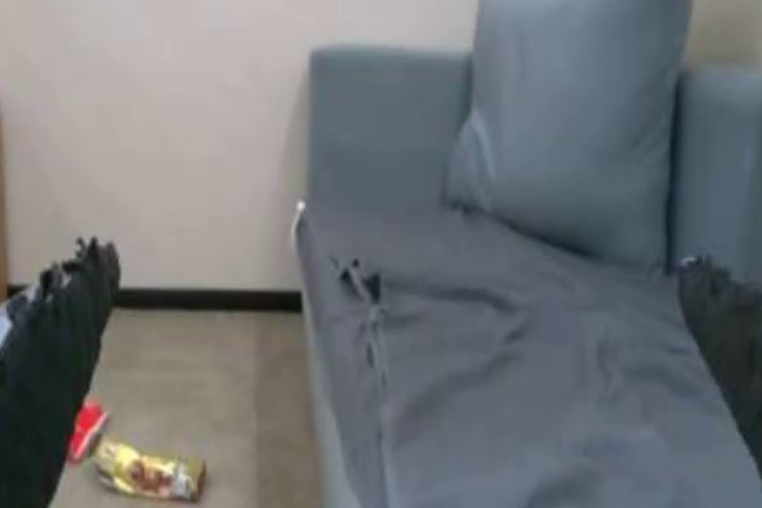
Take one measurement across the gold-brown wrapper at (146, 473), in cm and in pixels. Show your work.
Physical span ≈ 19.8 cm
Edges: (93, 461), (202, 486)
Span in pixels = √((202 - 93)² + (486 - 461)²) = 112 px
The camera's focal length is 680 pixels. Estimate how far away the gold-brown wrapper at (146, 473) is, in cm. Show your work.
Depth = focal length · physical span / span in pixels = 680 · 19.8 / 112 = 120.2 cm
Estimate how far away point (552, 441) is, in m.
0.650
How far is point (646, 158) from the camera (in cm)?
122.3
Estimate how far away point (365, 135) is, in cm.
177.0
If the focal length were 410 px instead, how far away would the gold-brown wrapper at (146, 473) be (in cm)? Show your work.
Depth = focal length · physical span / span in pixels = 410 · 19.8 / 112 = 72.5 cm
